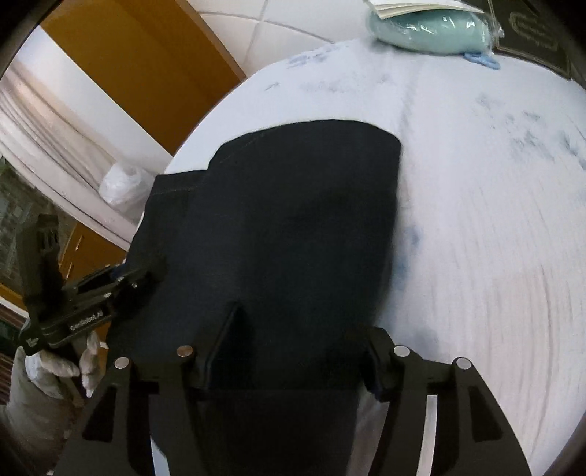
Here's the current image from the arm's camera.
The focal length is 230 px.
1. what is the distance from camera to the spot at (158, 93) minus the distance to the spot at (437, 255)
around 423 mm
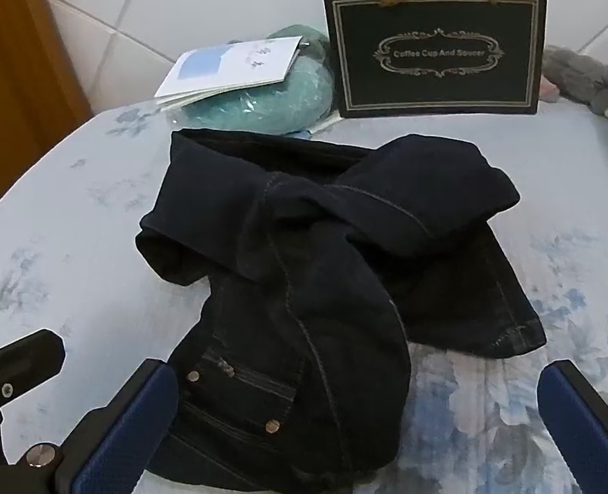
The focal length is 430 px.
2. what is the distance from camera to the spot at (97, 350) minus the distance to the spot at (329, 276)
around 155 mm
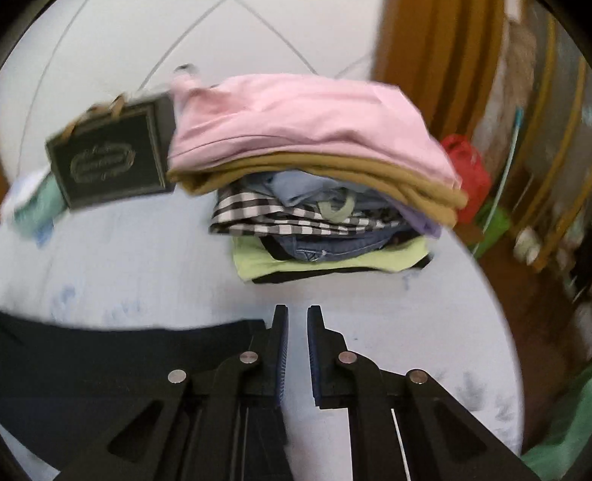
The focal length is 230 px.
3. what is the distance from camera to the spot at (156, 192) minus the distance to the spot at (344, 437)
around 162 mm
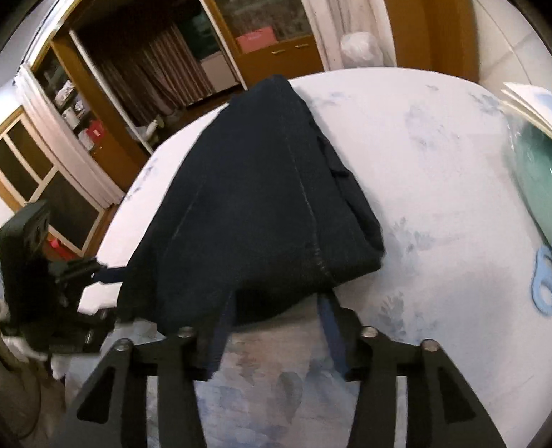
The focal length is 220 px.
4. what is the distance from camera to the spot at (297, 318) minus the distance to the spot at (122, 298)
around -24 mm
